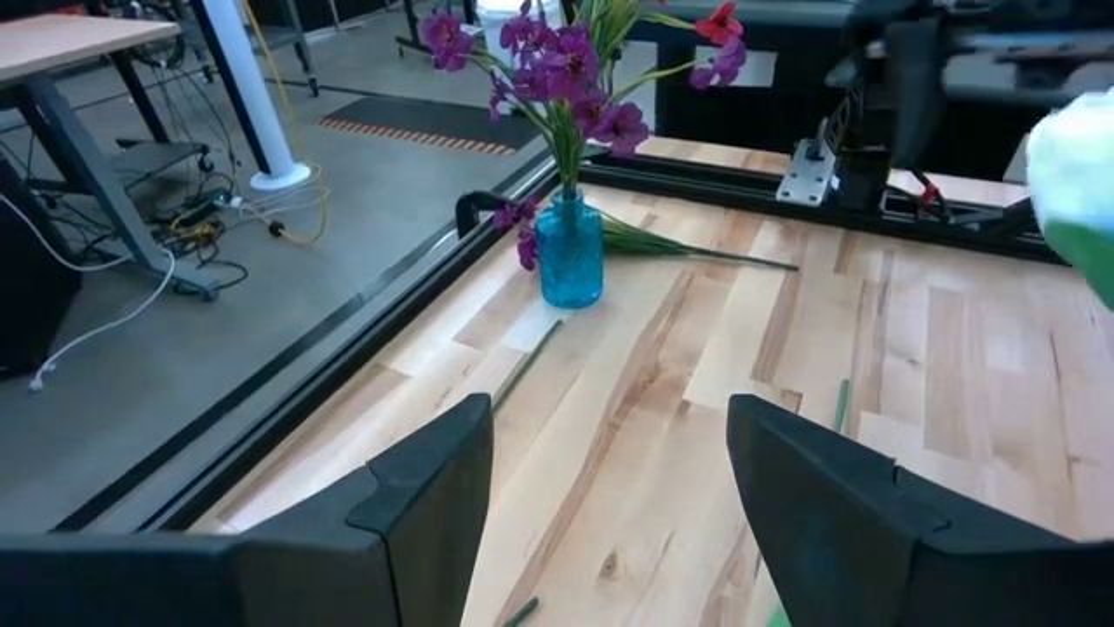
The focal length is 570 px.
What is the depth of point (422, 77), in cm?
398.3
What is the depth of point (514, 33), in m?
0.367
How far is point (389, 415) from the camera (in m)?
0.462
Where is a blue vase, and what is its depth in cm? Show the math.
Pixel: (570, 223)
Endpoints: (565, 198), (576, 308)
Size in the image = sqrt((576 - 565)^2 + (308 - 198)^2) = 111 px
Physical size: about 10.7 cm
Depth = focal length * physical size / size in the image = 570 * 10.7 / 111 = 54.9 cm
